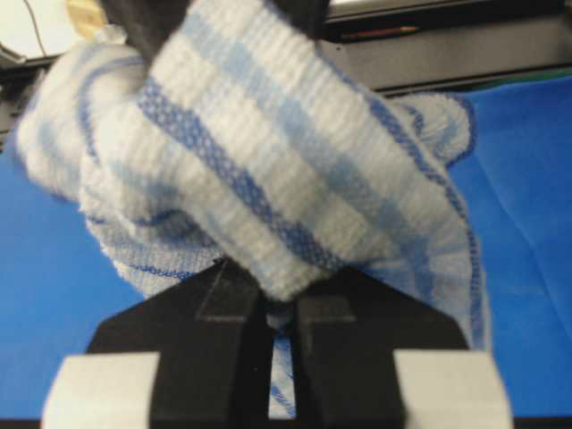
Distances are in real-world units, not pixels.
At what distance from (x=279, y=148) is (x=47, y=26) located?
83.3 centimetres

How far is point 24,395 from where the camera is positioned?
1.325 feet

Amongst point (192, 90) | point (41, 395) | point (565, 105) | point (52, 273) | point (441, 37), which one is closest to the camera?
point (192, 90)

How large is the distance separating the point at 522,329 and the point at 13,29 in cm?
73.9

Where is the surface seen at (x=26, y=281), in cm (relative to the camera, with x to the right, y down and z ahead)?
(-21.1, 4.9, 47.9)

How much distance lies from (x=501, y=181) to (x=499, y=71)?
0.186 m

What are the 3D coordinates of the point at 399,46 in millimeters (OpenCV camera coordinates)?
(142, -214, 700)

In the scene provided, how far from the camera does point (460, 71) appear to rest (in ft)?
2.116

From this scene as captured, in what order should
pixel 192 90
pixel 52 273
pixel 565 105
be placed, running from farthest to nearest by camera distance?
pixel 565 105 → pixel 52 273 → pixel 192 90

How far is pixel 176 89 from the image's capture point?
3.40 inches

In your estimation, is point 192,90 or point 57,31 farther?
point 57,31

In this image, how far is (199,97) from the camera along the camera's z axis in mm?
86

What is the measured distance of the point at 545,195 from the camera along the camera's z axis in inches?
19.31

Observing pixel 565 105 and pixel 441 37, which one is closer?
pixel 565 105

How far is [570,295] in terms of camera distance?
0.417 meters

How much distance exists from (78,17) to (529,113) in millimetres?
613

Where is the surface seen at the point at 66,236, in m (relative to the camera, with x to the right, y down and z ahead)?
(-0.191, 0.012, 0.513)

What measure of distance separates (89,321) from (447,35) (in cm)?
53.2

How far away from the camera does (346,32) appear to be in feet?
2.430

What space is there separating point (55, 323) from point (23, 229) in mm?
123

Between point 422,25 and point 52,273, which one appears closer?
point 52,273

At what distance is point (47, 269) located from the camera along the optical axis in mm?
487

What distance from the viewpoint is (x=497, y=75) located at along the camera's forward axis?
62.3 centimetres
